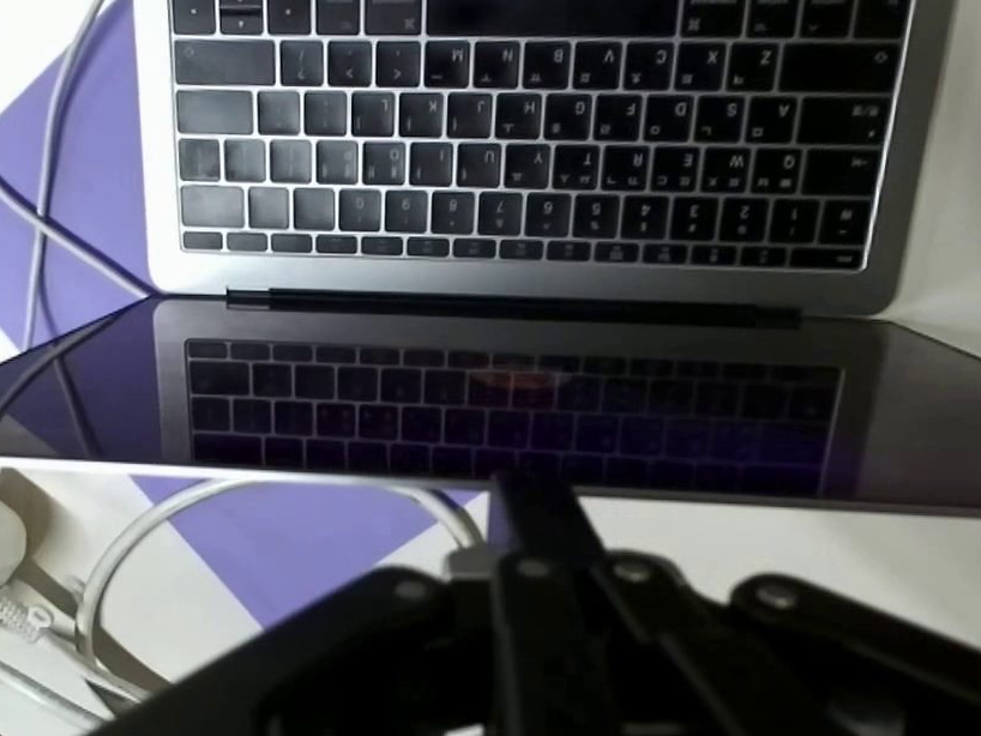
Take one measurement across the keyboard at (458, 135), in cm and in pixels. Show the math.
Actual size ≈ 27.6 cm
Opposite edges: (176, 135), (888, 135)
Size in pixels = 888 - 176 = 712 px
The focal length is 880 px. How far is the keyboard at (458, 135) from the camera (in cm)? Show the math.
Distance = focal length · actual size / size in pixels = 880 · 27.6 / 712 = 34.1 cm
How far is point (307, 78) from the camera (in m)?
0.345
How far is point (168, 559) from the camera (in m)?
0.433
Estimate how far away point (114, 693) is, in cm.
44.2
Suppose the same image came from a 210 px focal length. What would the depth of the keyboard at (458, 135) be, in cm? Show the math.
Distance = focal length · actual size / size in pixels = 210 · 27.6 / 712 = 8.1 cm
